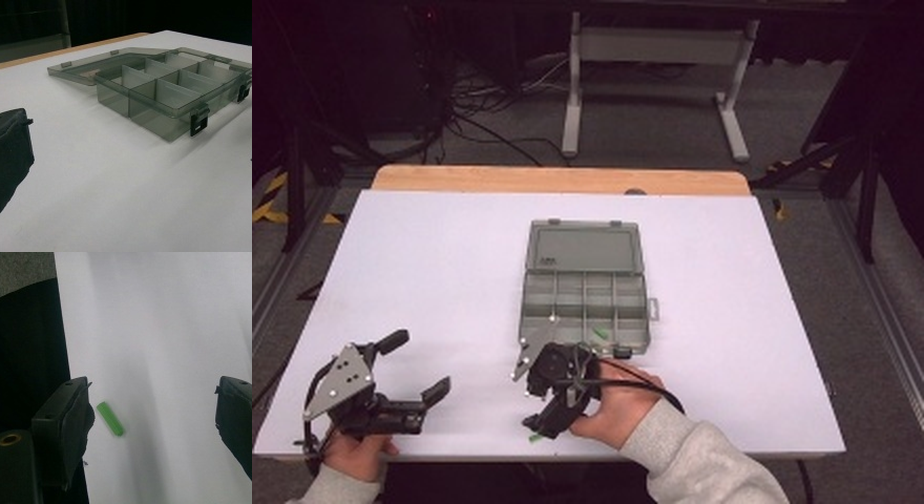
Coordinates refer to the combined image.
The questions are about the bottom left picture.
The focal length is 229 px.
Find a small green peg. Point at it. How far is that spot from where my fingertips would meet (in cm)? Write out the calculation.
Where the fingertips would meet: at (152, 391), depth ≈ 11.2 cm
Small green peg: at (109, 419), depth ≈ 15.5 cm
Forward = object depth - fingertip depth = 15.5 - 11.2 = 4.3 cm
Right of the fingertips ≈ -2.5 cm
Down from the fingertips ≈ 2.2 cm
Distance = √(forward² + right² + down²) = √(4.3² + (-2.5)² + 2.2²) = 5.4 cm
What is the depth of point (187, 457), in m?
0.153
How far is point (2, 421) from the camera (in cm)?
25.0
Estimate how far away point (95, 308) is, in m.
0.173
